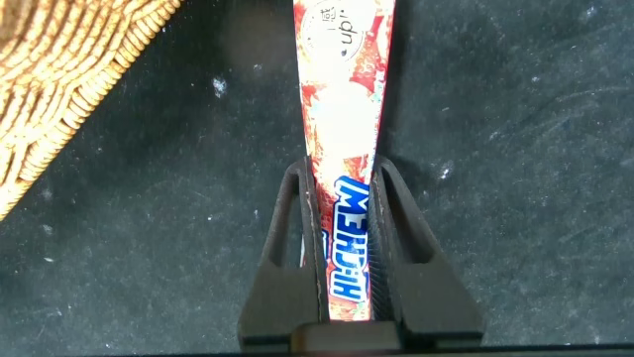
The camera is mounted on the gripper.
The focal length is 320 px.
[request] Depth of the red candy stick pack at <341, 149> from the viewer, in metres?
[reply] 0.095
[request] Which is at a greater distance from the camera, the spot at <451, 26> or the spot at <510, 256>?
[reply] spot at <510, 256>
[request] Please determine how far apart the spot at <69, 46> and the red candy stick pack at <341, 149> are. [metres]
[reply] 0.078
[request] How far away from the viewer does the spot at <333, 163> sit, in metres?
[reply] 0.097
[request] which is nearer, the spot at <238, 312> or the spot at <472, 139>
[reply] spot at <472, 139>
[request] Tell me how far into the scene the spot at <69, 46> sits, measured from the camera. [metres]
[reply] 0.083
